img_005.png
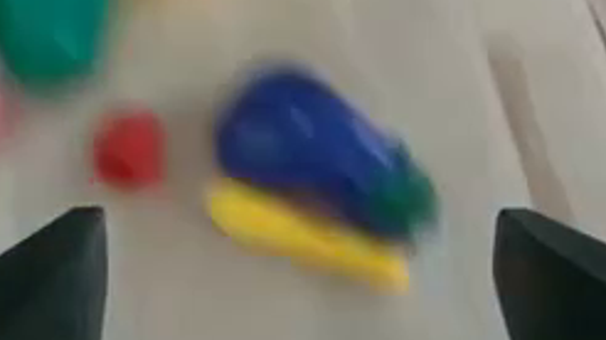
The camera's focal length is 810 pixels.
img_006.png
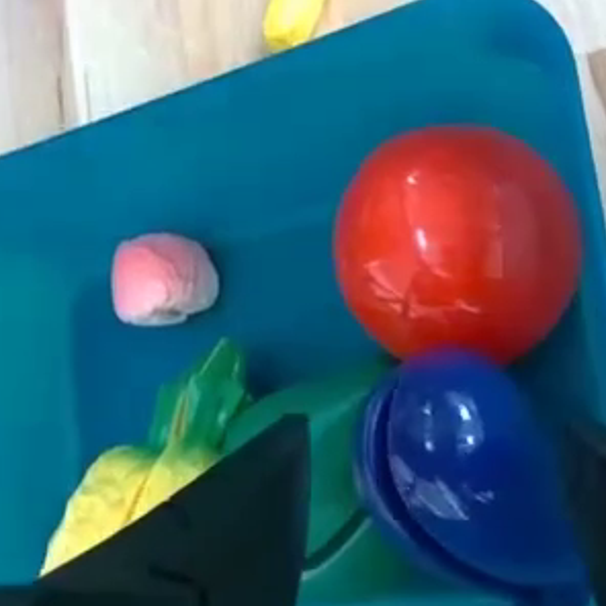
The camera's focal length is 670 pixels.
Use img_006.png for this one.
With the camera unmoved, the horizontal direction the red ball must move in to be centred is left.
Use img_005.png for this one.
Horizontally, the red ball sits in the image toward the left.
